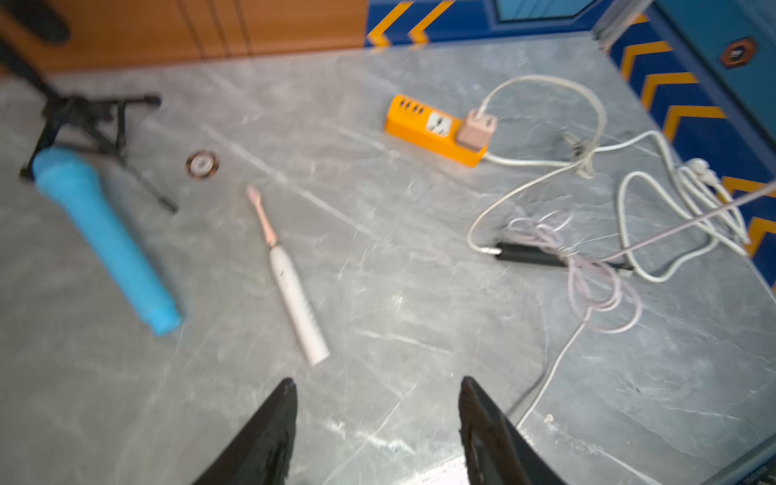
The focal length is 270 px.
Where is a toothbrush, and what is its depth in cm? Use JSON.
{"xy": [294, 289], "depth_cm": 31.3}
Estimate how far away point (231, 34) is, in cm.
42.9
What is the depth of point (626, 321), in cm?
38.7
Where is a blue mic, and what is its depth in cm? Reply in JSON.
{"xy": [100, 235], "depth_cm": 28.8}
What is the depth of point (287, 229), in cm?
35.7
